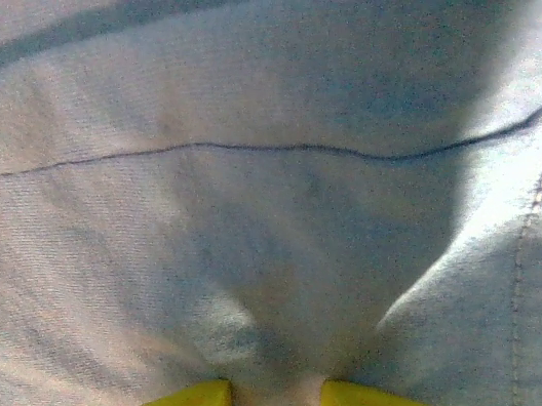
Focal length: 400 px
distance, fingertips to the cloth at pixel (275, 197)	5 cm
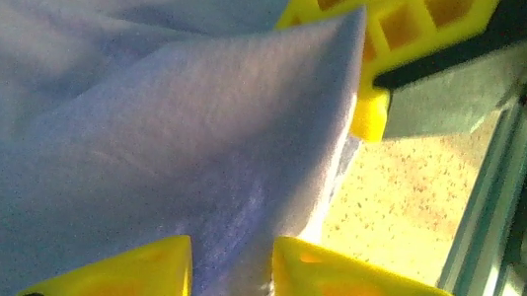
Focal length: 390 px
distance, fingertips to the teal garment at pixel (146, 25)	13 cm
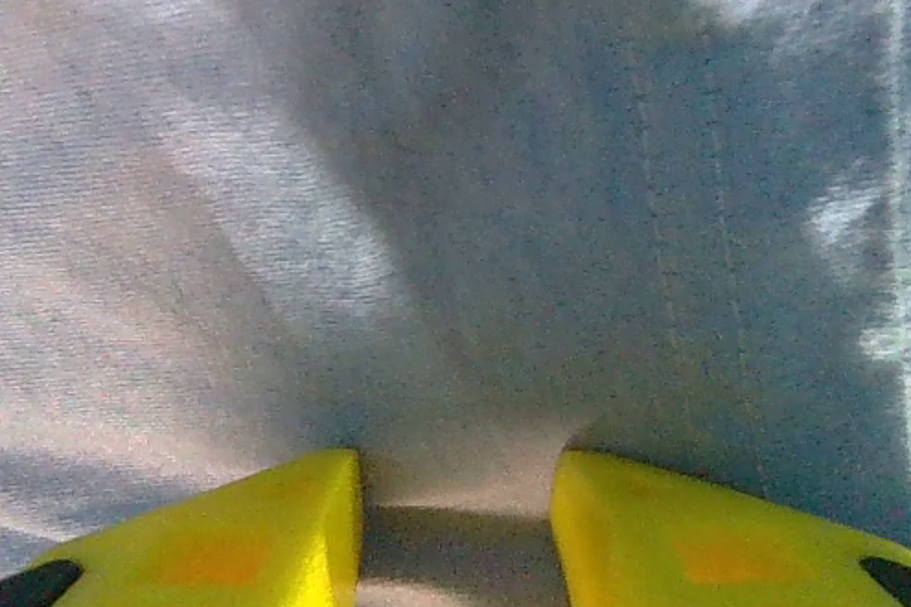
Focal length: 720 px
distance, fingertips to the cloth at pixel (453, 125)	5 cm
